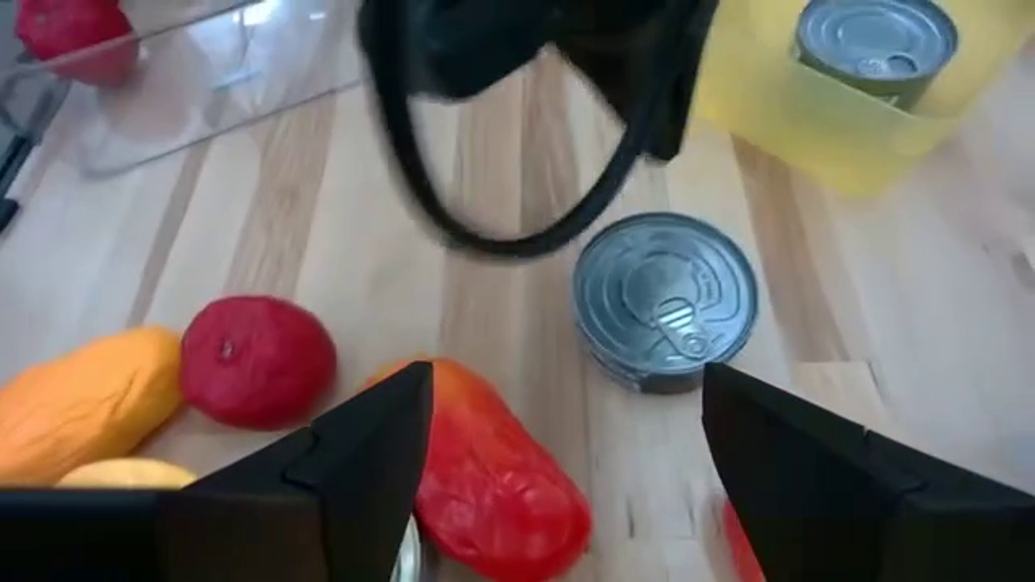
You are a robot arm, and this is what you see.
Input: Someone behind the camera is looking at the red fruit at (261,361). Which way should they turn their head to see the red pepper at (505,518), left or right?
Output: right
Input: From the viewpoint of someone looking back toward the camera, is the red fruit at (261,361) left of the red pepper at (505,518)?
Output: no
